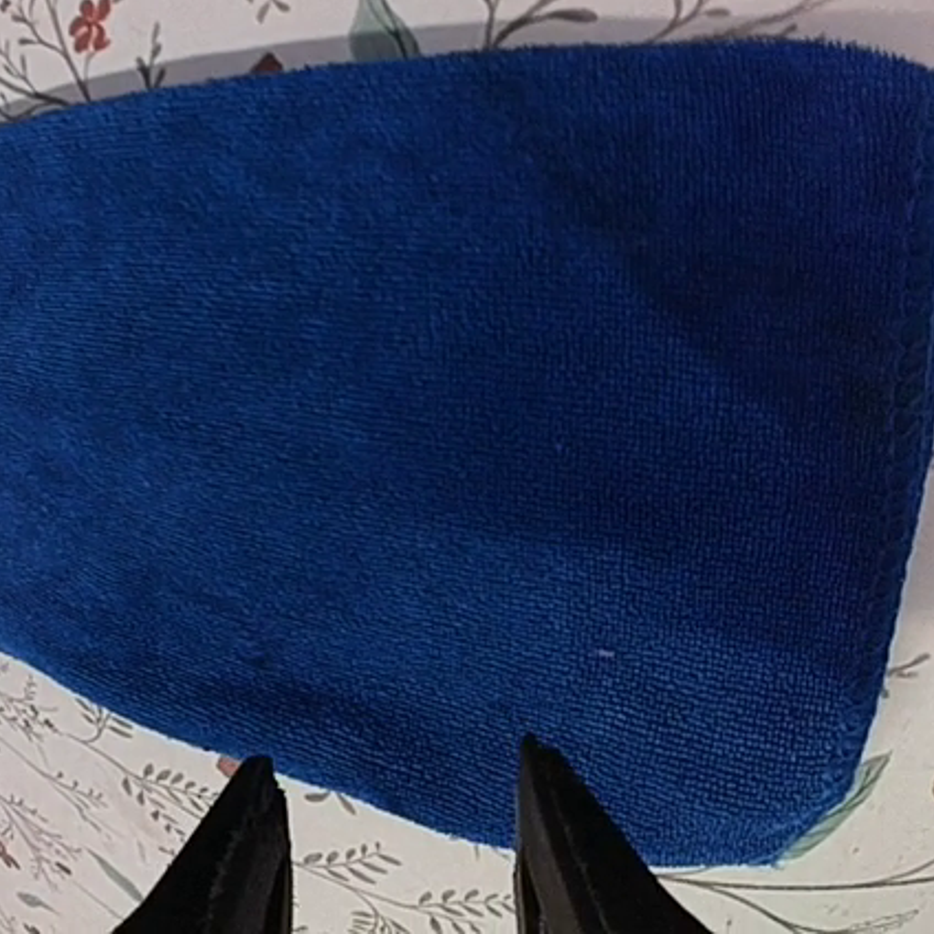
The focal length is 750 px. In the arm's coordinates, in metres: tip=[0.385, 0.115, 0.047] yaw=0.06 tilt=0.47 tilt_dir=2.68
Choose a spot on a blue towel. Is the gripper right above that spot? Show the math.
Blue towel: at (379, 421)
Spot straight below the gripper: (481, 661)
Error right in the image ≈ -0.019 m
Error up in the image ≈ 0.042 m
Image right, in the arm's axes = (cos(yaw), sin(yaw)) = (cos(0.06), sin(0.06)) = (0.998, 0.060)
Image up, in the arm's axes = (-sin(yaw), cos(yaw)) = (-0.060, 0.998)
Move = error right × image right + error up × image up = -0.019 × (0.998, 0.060) + 0.042 × (-0.060, 0.998) = (-0.021, 0.041) m
Goal = tip + move = (0.385, 0.115) + (-0.021, 0.041) = (0.364, 0.156) m
Distance to move = √((-0.021)² + 0.041²) = 0.046 m
Lined up (within 0.02 m)? 0.046 ≥ 0.02, so no
